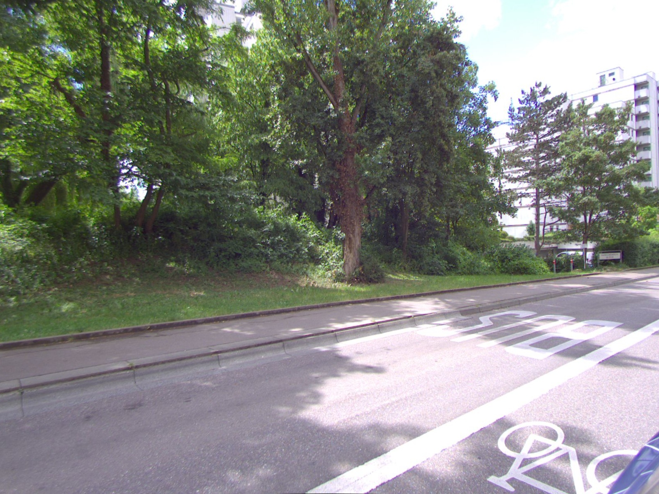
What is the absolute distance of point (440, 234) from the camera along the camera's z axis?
2101 cm

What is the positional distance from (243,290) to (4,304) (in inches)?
203

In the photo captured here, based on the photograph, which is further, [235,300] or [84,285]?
[84,285]

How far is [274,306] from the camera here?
8216 mm

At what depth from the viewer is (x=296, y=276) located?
13565 millimetres

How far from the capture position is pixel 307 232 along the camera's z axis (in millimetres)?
16279

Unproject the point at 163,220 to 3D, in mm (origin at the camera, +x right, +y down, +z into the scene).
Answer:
(-5963, -905, 14700)

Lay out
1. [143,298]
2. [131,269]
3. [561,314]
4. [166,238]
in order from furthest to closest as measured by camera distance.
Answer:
[166,238] → [131,269] → [143,298] → [561,314]

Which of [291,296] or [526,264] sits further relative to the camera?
[526,264]

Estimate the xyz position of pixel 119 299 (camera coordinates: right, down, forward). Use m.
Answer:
(-4.70, 1.13, 9.17)

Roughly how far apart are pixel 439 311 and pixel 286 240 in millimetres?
7934

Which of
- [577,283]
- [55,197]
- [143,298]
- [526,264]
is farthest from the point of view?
[55,197]

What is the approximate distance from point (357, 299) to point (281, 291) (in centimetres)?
215

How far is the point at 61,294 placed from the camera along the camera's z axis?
941 centimetres

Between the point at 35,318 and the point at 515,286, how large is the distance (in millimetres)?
12807

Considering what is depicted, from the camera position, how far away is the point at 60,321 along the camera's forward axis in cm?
680

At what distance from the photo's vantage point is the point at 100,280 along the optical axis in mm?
10549

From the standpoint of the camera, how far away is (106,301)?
9.06 meters

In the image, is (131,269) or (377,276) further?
(377,276)

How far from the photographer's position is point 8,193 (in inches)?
691

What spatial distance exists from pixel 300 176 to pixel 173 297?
1355 cm

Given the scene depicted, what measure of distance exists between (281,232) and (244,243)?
148 centimetres

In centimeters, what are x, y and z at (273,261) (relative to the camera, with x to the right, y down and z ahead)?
(-191, 47, 1392)
